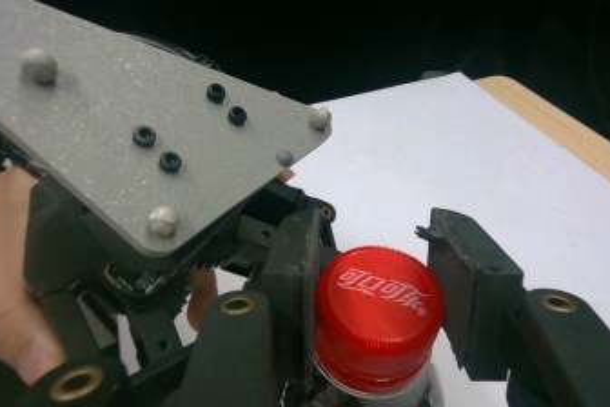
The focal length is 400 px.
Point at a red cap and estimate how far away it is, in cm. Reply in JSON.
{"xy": [378, 307], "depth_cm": 10.2}
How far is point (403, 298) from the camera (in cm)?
10.5
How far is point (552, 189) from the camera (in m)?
0.415
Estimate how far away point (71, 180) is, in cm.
6.1
